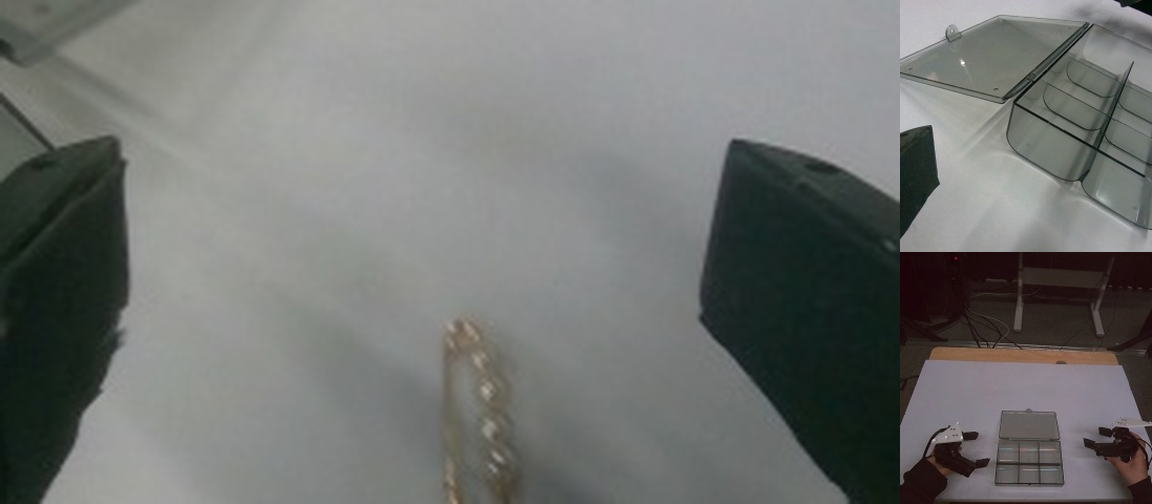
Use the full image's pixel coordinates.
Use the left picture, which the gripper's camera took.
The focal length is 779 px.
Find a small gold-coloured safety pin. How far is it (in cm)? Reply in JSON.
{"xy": [477, 441], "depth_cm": 13.3}
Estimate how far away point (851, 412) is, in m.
0.074
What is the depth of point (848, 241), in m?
0.074
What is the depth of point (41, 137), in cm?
19.4
